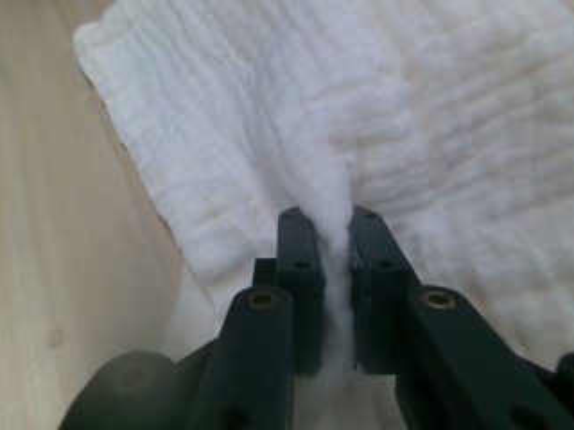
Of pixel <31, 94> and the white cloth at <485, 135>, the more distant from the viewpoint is pixel <31, 94>.
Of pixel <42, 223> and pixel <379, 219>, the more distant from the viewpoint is pixel <42, 223>.
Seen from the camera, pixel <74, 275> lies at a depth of 13.3 cm.
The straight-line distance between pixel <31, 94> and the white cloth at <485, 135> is 19.4 cm.
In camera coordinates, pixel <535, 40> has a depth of 13.5 cm.
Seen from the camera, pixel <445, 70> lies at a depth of 13.8 cm.
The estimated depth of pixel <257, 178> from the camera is 12.4 cm.
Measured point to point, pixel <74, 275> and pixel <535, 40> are 18.0 cm apart.
